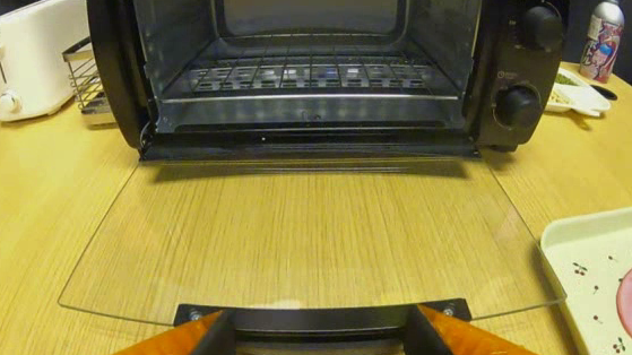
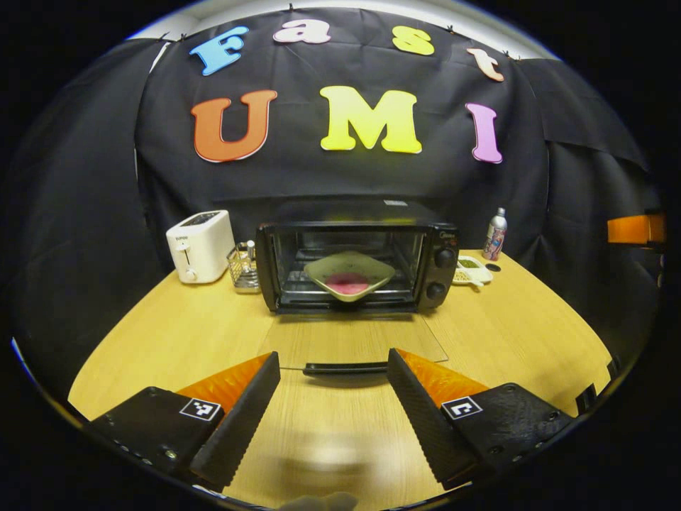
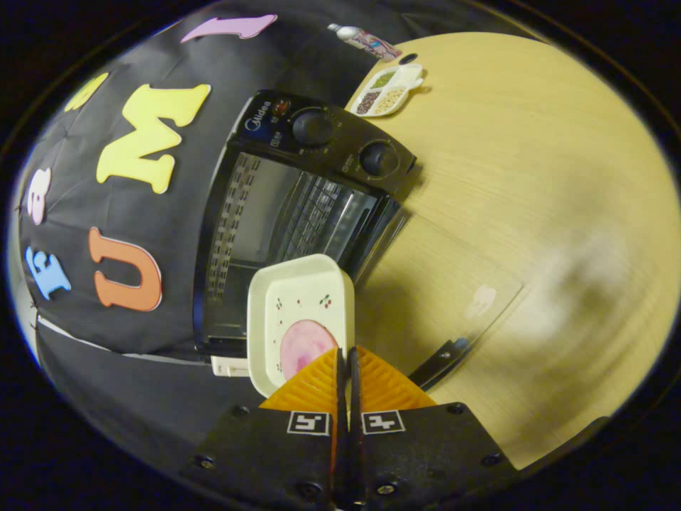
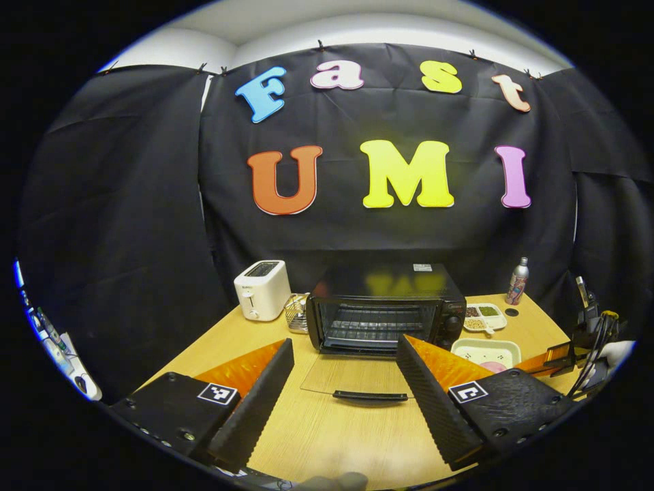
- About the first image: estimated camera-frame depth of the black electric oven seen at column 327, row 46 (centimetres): 40.3
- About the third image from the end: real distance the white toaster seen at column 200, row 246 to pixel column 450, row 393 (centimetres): 52.3
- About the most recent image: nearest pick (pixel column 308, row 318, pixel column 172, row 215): pixel column 308, row 318
